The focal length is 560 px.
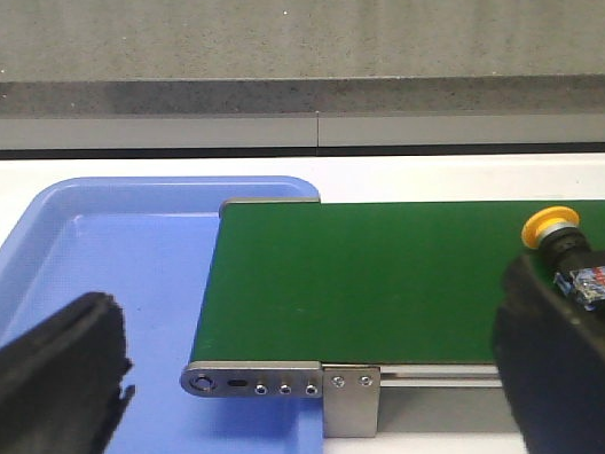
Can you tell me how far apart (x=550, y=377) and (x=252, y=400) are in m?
0.317

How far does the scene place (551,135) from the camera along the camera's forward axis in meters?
0.603

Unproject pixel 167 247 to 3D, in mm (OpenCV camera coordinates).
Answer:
(-120, 18, 507)

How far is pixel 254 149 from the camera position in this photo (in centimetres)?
62.4

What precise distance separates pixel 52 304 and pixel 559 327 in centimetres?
44.6

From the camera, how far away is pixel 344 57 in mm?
595

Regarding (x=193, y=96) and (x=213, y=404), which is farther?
(x=193, y=96)

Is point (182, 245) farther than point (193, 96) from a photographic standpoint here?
No

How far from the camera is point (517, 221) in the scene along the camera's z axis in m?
0.418

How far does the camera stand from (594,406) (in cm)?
7.8

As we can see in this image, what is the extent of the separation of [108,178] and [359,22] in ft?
1.173

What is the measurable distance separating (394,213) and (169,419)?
214mm

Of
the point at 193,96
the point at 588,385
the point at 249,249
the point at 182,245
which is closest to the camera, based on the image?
the point at 588,385

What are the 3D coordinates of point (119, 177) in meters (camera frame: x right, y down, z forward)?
(-0.177, -0.048, 0.545)

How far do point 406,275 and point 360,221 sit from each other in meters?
0.065

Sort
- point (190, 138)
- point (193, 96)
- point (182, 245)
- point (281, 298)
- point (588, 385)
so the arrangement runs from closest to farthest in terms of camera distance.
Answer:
point (588, 385)
point (281, 298)
point (182, 245)
point (193, 96)
point (190, 138)

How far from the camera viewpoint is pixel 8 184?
592 millimetres

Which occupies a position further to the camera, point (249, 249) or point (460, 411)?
point (249, 249)

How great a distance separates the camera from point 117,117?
596 millimetres

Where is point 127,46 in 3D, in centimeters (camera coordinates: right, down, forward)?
(-19.6, -20.3, 62.6)

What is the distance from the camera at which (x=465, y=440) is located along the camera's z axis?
1.191 feet

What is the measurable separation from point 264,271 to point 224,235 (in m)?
0.049

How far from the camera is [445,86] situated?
22.22 inches
